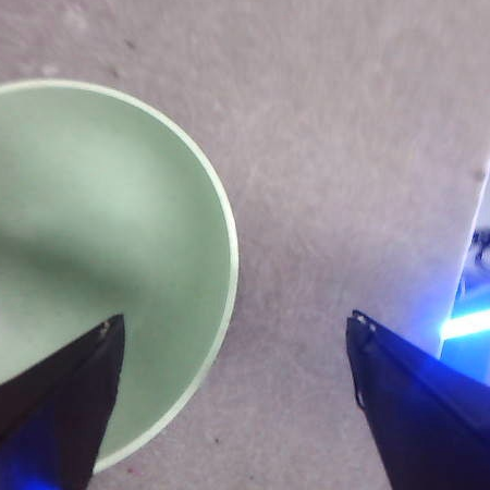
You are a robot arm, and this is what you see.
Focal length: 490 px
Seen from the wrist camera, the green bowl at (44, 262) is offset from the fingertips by 4 in left.
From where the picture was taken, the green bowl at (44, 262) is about 10 in away.
